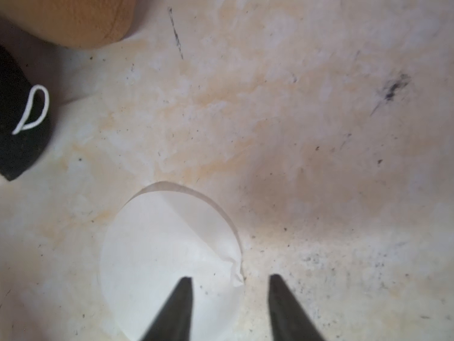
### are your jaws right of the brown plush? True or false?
True

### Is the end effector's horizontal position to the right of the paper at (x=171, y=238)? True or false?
True

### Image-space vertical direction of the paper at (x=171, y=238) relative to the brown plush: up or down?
Down

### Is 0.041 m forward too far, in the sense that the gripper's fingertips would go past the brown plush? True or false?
False

